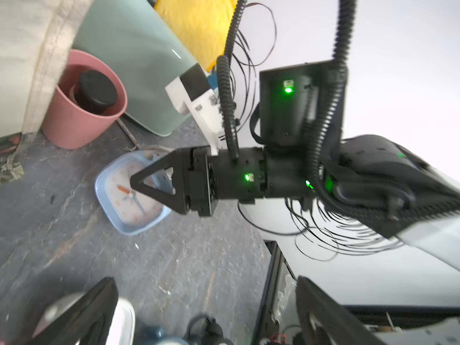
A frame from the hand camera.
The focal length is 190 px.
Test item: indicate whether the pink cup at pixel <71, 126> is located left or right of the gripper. Left
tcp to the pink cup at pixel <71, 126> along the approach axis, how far 15.1 cm
